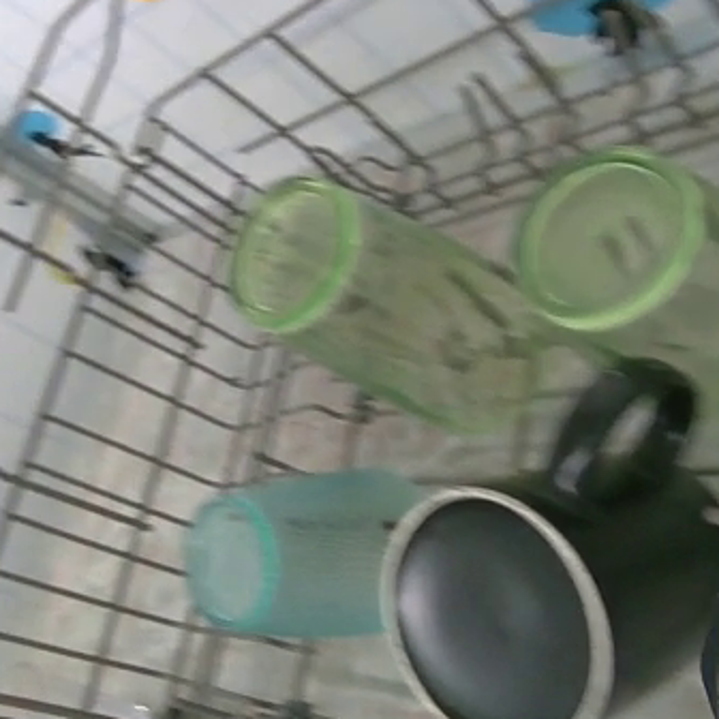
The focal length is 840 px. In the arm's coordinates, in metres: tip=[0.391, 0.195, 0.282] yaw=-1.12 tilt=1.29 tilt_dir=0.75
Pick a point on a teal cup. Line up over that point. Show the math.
Teal cup: at (294, 551)
Going straight down, the gripper lands: right of the picture
Error right in the picture ~ -0.156 m
Error up in the picture ~ 0.112 m
Picture right, in the arm's axes = (cos(yaw), sin(yaw)) = (cos(-1.12), sin(-1.12)) = (0.436, -0.900)
Picture up, in the arm's axes = (-sin(yaw), cos(yaw)) = (0.900, 0.436)
Move = error right * picture right + error up * picture up = -0.156 * (0.436, -0.900) + 0.112 * (0.900, 0.436) = (0.033, 0.189) m
New position = tip + move = (0.391, 0.195) + (0.033, 0.189) = (0.424, 0.384) m
Length of the move = sqrt(0.033**2 + 0.189**2) = 0.192 m
Lined up before the move (within 0.02 m)? 0.192 >= 0.02, so no
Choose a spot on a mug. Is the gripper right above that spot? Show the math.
Mug: at (551, 608)
Going straight down, the gripper lands: right of the picture
Error right in the picture ~ -0.048 m
Error up in the picture ~ 0.057 m
Picture right, in the arm's axes = (cos(yaw), sin(yaw)) = (cos(-1.12), sin(-1.12)) = (0.436, -0.900)
Picture up, in the arm's axes = (-sin(yaw), cos(yaw)) = (0.900, 0.436)
Move = error right * picture right + error up * picture up = -0.048 * (0.436, -0.900) + 0.057 * (0.900, 0.436) = (0.030, 0.068) m
New position = tip + move = (0.391, 0.195) + (0.030, 0.068) = (0.421, 0.263) m
Length of the move = sqrt(0.030**2 + 0.068**2) = 0.074 m
Lined up (within 0.02 m)? 0.074 >= 0.02, so no
